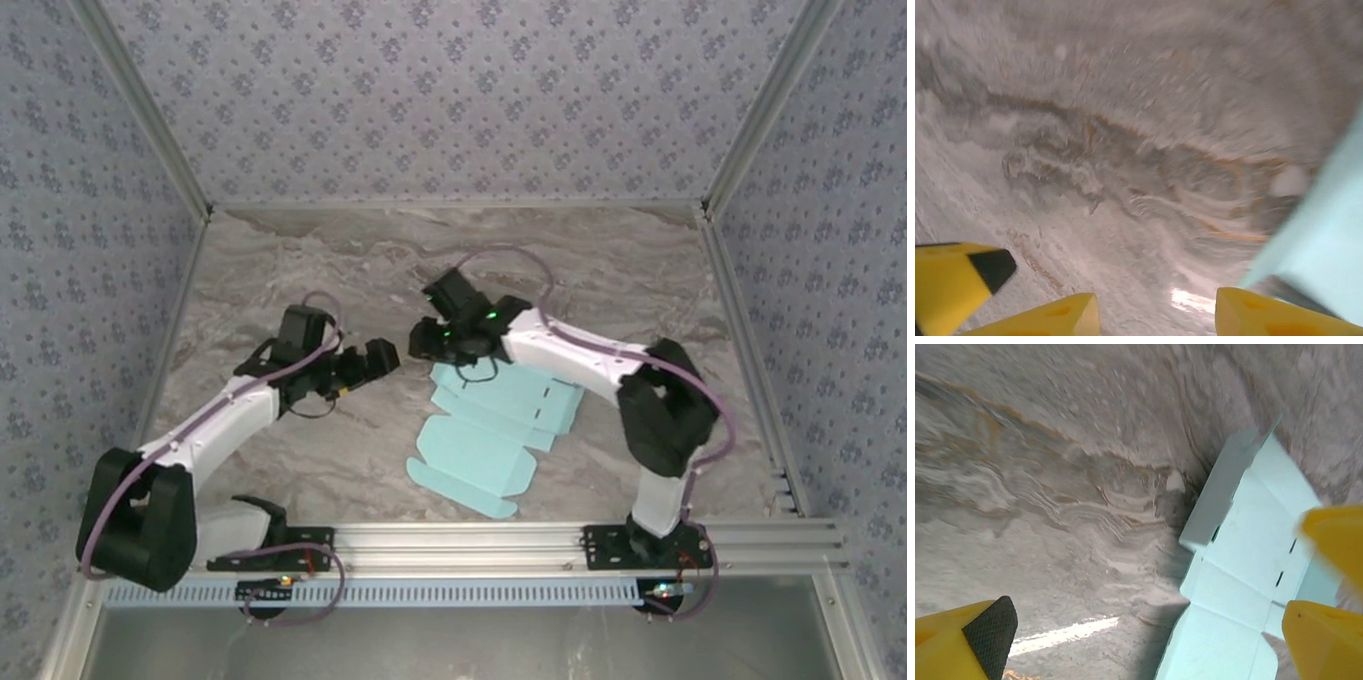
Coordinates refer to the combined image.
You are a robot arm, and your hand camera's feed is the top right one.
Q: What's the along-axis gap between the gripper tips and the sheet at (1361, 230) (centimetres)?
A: 6.5 centimetres
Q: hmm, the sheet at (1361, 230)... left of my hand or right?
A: right
